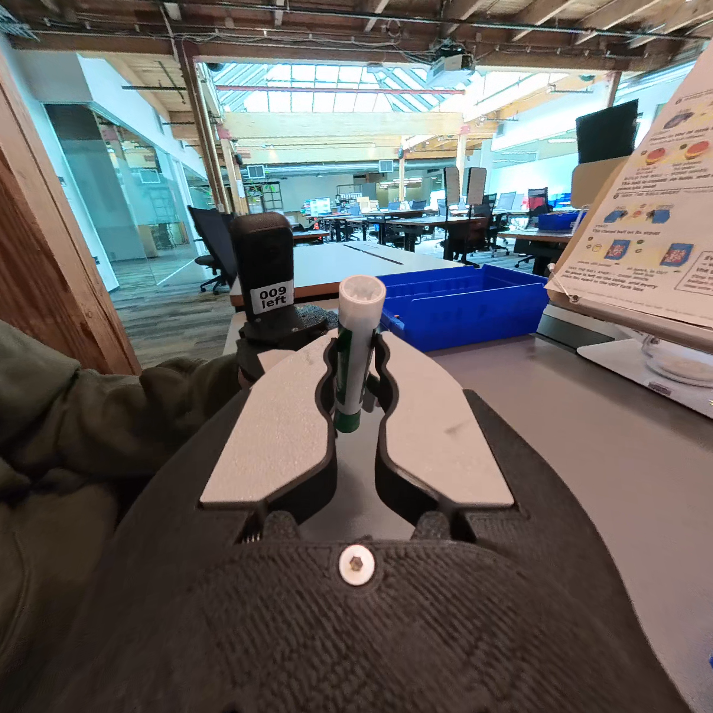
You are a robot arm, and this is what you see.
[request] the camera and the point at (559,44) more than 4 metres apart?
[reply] yes
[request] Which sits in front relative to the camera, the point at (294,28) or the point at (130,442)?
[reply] the point at (130,442)
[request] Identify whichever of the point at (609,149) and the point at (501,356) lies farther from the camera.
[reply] the point at (609,149)
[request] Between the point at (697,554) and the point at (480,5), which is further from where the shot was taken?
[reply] the point at (480,5)
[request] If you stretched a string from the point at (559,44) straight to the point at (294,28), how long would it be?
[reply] 4.22 metres
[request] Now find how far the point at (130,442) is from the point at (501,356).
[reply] 0.52 metres
